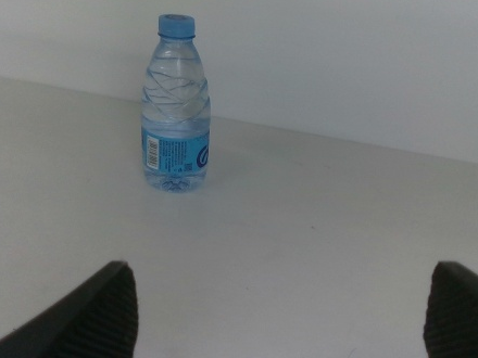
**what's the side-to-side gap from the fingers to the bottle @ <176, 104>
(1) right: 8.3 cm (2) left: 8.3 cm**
2

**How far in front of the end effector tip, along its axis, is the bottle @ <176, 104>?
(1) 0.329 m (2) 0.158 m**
1

